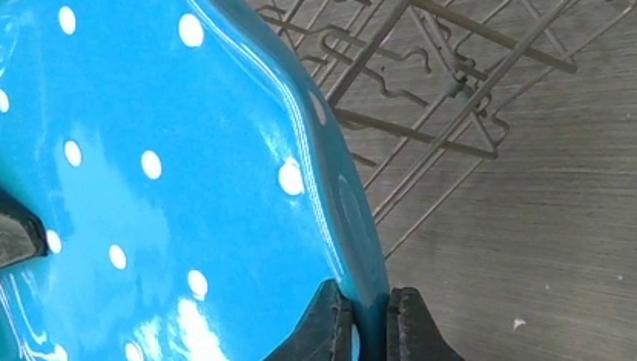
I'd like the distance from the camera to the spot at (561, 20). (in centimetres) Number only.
38.8

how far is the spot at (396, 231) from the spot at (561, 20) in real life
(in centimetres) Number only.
18.0

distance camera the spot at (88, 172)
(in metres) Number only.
0.203

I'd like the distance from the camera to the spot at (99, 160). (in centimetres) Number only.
19.9

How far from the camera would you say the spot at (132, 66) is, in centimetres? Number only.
17.9

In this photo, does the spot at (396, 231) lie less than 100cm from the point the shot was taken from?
yes

